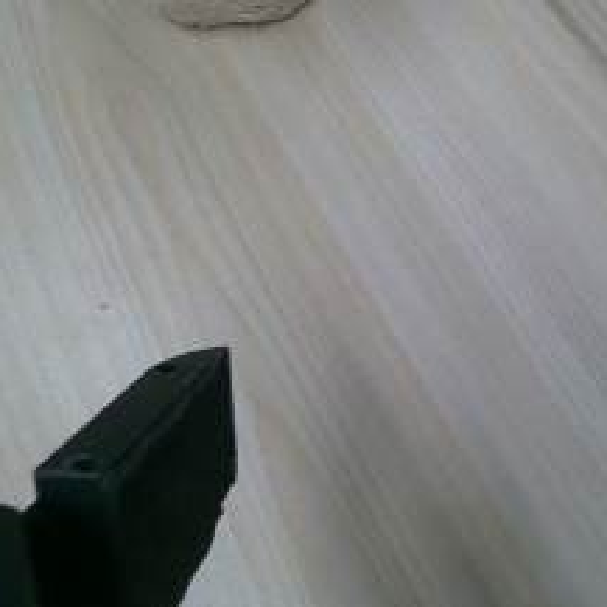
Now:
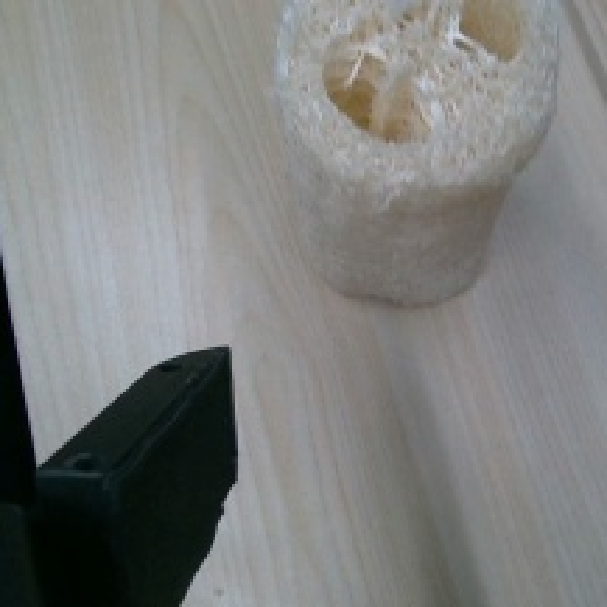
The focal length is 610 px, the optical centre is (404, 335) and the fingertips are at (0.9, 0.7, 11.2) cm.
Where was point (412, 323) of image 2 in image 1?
[264, 45]
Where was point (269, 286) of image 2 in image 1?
[114, 35]
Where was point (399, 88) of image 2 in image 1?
out of view
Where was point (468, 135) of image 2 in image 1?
out of view
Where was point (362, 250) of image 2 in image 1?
out of view
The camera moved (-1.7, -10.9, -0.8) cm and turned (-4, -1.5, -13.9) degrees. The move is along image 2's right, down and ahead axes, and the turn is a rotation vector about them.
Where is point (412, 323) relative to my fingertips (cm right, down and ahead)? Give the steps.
Same point in image 1: (264, 45)
Lens distortion: small
Corrected for the turn = (264, 45) rotated by (4, 1.5, 13.9) degrees = (357, -32)
Parallax in y = -32 - 323 = -355 px
Pixels from centre = -32 - 335 = -367 px
Depth = (focal length * move down - pixels from centre * move ahead) / parallax = (610 * (-10.9) - (-367) * (-0.8)) / (-355) = (-6649 - 293.6) / (-355) = -6942.6 / (-355) = 19.6 cm
Right of the camera = (x - centre x) * depth / focal length = (412 - 404) * 19.6 / 610 = 0.3 cm
Down from the camera = (y - centre y) * depth / focal length = (323 - 335) * 19.6 / 610 = -0.4 cm
From the fingertips = (right, down, depth) - fingertips = (0.3, -0.4, 19.6) - (0.9, 0.7, 11.2) = (-0.6, -1.1, 8.4) cm
Would the fingertips close on that exact spot? no
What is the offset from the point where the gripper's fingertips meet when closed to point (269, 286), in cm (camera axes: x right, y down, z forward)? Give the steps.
Same point in image 1: (114, 35)
Lens distortion: small
Corrected for the turn = (114, 35) rotated by (4, 1.5, 13.9) degrees = (209, -78)
Parallax in y = -78 - 286 = -364 px
Pixels from centre = -78 - 335 = -413 px
Depth = (focal length * move down - pixels from centre * move ahead) / parallax = (610 * (-10.9) - (-413) * (-0.8)) / (-364) = (-6649 - 330.4) / (-364) = -6979.4 / (-364) = 19.2 cm
Right of the camera = (x - centre x) * depth / focal length = (269 - 404) * 19.2 / 610 = -4.2 cm
Down from the camera = (y - centre y) * depth / focal length = (286 - 335) * 19.2 / 610 = -1.5 cm
From the fingertips = (right, down, depth) - fingertips = (-4.2, -1.5, 19.2) - (0.9, 0.7, 11.2) = (-5.1, -2.2, 8.0) cm
Would the fingertips close on that exact spot? no
